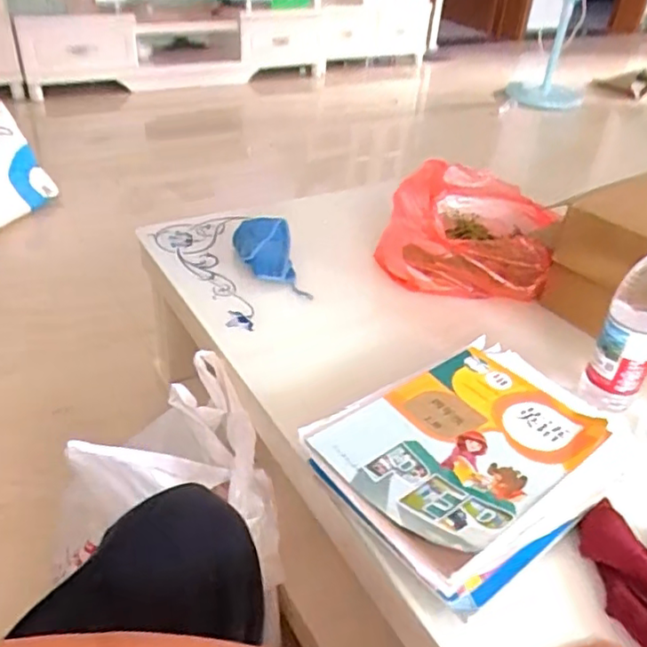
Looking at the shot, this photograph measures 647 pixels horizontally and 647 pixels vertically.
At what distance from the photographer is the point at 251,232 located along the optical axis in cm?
94.5

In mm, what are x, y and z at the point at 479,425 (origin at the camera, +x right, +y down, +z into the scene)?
(161, 105, 633)

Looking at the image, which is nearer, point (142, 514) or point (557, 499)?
point (142, 514)

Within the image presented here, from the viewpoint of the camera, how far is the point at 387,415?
2.073ft

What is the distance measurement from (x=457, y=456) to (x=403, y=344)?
1.073ft

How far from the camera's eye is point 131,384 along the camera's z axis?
49.56 inches

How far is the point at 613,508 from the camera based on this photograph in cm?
58.6

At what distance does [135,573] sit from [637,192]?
79.8 cm

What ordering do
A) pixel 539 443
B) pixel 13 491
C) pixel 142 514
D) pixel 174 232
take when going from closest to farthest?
pixel 142 514, pixel 539 443, pixel 174 232, pixel 13 491

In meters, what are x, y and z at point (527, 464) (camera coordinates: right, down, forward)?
(0.198, 0.137, 0.597)

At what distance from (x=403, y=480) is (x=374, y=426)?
71 millimetres

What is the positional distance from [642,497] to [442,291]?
391 millimetres

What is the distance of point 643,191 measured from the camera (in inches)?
34.17

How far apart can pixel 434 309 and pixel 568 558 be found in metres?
0.416

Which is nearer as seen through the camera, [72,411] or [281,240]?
[281,240]

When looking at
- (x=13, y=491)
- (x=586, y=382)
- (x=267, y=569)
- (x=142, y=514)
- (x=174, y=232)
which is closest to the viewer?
(x=142, y=514)

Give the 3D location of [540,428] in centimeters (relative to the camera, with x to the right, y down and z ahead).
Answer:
(22.4, 10.9, 63.4)

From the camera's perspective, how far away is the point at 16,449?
130.1 cm

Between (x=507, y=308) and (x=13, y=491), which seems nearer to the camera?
(x=507, y=308)

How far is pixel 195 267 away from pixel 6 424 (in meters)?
0.663

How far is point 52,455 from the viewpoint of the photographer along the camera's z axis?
130.0cm

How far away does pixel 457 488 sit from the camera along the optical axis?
0.566m

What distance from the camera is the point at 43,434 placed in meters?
1.301
